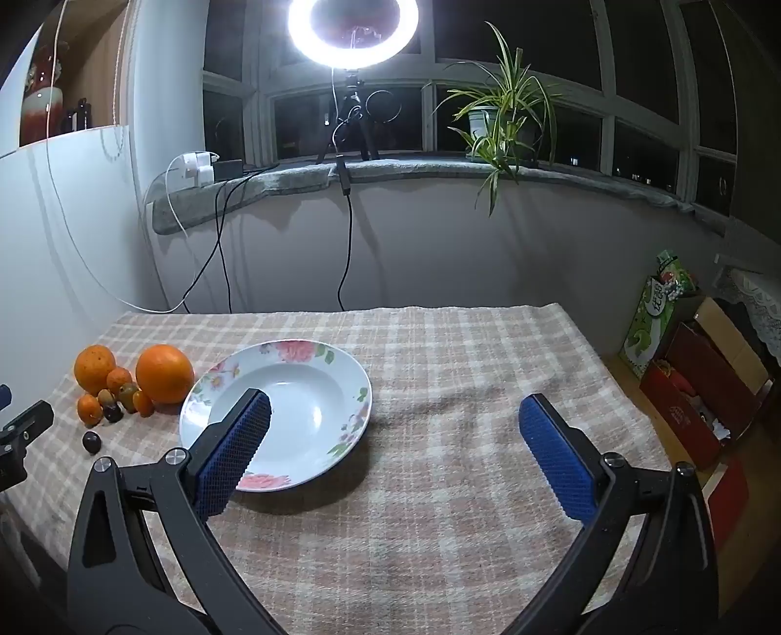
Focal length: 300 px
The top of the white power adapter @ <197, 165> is 27 centimetres above the table.
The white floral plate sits 27 centimetres from the camera.
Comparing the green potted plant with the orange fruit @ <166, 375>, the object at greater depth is the green potted plant.
